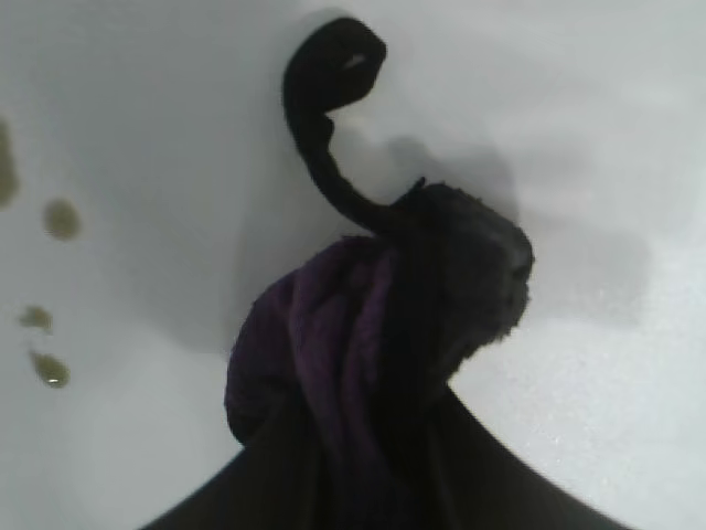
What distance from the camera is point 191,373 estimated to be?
16.3 cm

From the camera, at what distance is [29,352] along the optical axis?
0.559 feet

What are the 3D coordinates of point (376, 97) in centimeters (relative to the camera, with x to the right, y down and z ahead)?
(0.5, -3.5, 13.0)

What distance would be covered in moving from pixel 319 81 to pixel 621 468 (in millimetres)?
126

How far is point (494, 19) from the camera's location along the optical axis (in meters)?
0.12

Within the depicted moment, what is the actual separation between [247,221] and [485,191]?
6.0 centimetres

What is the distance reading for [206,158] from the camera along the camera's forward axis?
142mm

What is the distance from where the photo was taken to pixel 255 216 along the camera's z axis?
14.5 cm

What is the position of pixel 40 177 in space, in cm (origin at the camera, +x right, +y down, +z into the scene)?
(-8.4, -2.0, 15.2)

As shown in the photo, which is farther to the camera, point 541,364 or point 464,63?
point 541,364

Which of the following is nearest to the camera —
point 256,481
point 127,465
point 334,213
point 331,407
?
point 256,481

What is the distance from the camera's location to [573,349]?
143mm

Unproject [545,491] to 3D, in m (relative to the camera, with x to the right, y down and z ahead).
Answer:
(0.023, 0.030, 0.070)

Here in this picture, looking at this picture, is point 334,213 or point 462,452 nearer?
point 462,452

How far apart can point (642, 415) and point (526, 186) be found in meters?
0.07

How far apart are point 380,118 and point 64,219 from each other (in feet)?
0.30

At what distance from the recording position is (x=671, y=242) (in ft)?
0.43

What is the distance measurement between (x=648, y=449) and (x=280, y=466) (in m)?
0.11

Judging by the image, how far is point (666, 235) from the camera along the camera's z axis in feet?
0.43

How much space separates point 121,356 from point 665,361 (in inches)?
5.77

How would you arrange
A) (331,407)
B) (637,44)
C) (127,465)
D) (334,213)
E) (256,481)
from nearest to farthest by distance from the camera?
(256,481) → (331,407) → (637,44) → (334,213) → (127,465)

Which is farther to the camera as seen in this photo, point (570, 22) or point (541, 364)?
point (541, 364)

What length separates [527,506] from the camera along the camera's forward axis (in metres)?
0.07
